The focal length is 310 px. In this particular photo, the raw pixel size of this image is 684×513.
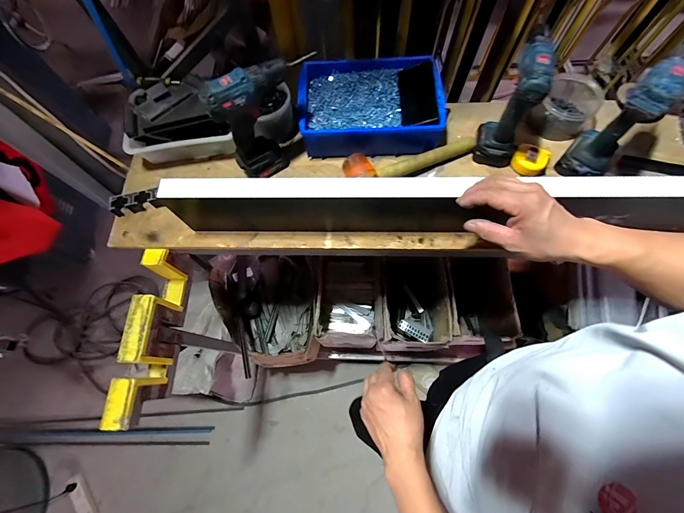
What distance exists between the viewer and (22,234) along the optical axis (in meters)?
1.08

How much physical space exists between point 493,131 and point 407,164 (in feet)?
0.58

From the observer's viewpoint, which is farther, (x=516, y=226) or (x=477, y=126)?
(x=477, y=126)

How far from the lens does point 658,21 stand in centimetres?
137.8

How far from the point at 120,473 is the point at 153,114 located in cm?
152.9

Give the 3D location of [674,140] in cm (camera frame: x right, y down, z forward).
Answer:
(70.5, -24.6, 66.7)

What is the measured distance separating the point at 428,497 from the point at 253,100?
632 mm

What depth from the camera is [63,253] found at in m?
1.44

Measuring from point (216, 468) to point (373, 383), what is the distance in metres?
1.19

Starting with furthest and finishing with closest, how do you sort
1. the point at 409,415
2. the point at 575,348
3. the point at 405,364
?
1. the point at 405,364
2. the point at 409,415
3. the point at 575,348

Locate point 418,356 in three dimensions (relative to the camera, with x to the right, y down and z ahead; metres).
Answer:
(0.305, 0.396, 1.248)

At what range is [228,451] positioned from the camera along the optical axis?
1.32 m

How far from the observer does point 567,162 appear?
2.055 ft

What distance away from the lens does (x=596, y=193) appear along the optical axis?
48.5 cm

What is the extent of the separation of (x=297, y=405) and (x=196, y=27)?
4.389ft

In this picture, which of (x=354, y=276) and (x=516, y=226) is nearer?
(x=516, y=226)

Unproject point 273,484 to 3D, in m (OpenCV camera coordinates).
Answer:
(-0.280, 0.940, 1.294)

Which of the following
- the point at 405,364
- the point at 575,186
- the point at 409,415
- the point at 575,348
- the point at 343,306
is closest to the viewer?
the point at 575,348

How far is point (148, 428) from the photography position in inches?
52.73

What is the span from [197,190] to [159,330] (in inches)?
12.31

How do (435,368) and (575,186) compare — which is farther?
(435,368)

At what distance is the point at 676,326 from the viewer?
25.4 centimetres

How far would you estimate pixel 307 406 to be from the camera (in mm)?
1365
